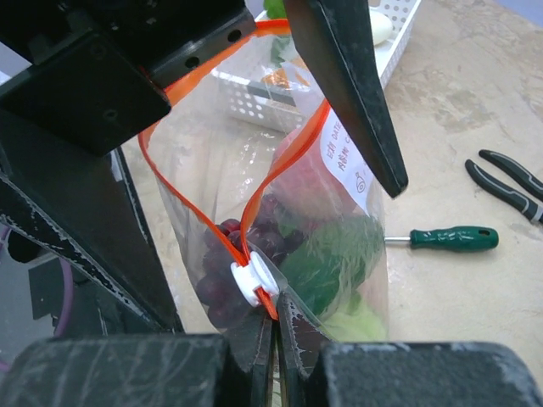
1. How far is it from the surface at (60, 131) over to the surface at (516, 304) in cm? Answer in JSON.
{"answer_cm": 40.3}
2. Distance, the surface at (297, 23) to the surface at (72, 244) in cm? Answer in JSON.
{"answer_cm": 9.5}
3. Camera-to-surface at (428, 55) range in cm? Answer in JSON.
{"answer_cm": 59.1}
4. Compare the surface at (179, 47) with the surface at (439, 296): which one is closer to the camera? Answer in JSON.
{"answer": "surface at (179, 47)"}
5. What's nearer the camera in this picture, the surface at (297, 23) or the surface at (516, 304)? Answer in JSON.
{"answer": "surface at (297, 23)"}
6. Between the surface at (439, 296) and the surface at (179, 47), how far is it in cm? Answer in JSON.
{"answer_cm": 33.8}
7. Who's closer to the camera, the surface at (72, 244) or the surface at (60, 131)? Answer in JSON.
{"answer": "surface at (72, 244)"}
